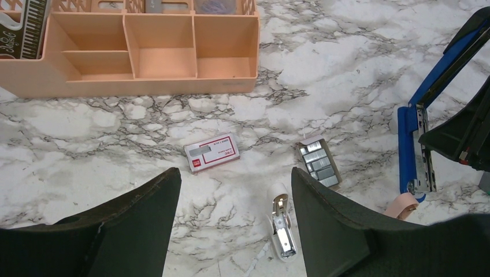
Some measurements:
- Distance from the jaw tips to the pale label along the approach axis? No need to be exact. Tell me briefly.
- The pale label: 0.12m.
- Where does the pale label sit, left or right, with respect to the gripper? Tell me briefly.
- Left for the pale label.
